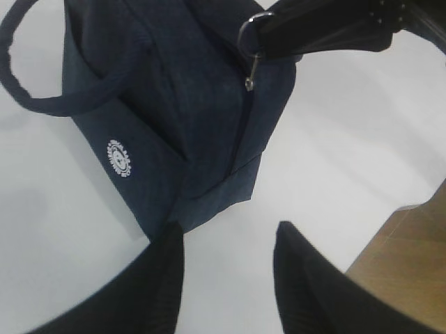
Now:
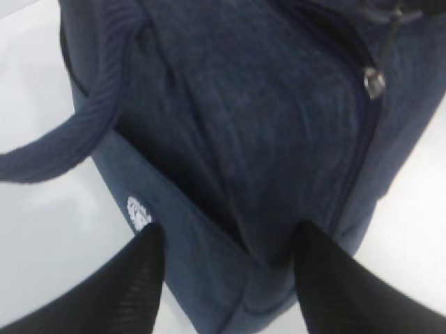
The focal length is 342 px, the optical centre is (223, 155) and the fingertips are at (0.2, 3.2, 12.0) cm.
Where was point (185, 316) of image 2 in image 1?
[137, 226]
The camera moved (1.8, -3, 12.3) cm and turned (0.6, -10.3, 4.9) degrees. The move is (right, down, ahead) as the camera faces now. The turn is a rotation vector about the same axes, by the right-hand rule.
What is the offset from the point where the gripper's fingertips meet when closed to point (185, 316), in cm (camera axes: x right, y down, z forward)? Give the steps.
Same point in image 1: (137, 226)
Lens distortion: small
Without the rotation = (137, 226) rotated by (-0.6, 10.3, -4.9) degrees = (206, 232)
Disparity in y = 232 - 316 = -84 px
Pixels from centre = 232 - 155 = 77 px
Depth = (focal length * move down - pixels from centre * move ahead) / disparity = (342 * (-3) - 77 * 12.3) / (-84) = (-1026 - 947.1) / (-84) = -1973.1 / (-84) = 23.5 cm
Right of the camera = (x - centre x) * depth / focal length = (185 - 223) * 23.5 / 342 = -2.6 cm
Down from the camera = (y - centre y) * depth / focal length = (316 - 155) * 23.5 / 342 = 11.1 cm
Offset = (right, down, depth) - fingertips = (-2.6, 11.1, 23.5) - (0.2, 3.2, 12.0) = (-2.8, 7.9, 11.5) cm
Would the fingertips close on that exact spot? no
